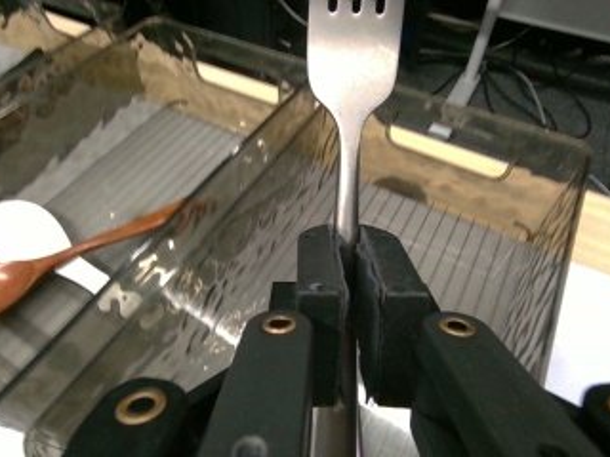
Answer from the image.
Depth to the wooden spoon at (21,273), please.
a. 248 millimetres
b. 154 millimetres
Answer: a
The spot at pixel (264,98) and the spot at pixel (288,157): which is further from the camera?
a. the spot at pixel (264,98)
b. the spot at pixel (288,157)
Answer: a
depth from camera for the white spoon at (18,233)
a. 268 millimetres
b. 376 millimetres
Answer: a
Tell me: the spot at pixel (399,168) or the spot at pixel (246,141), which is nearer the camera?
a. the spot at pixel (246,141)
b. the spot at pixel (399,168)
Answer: a
